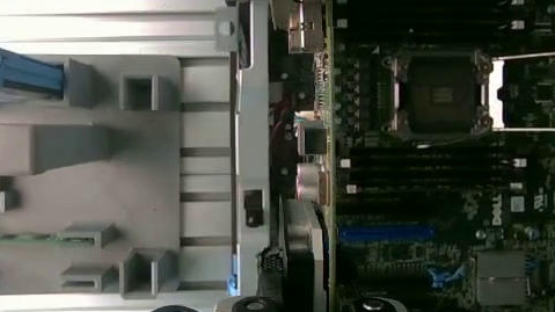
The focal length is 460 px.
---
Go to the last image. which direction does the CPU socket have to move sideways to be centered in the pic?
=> left
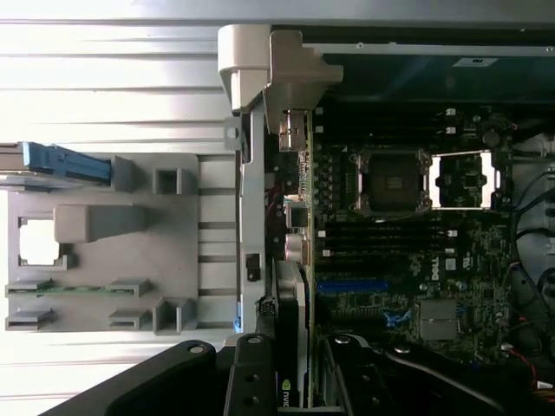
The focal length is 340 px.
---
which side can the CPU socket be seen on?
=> right
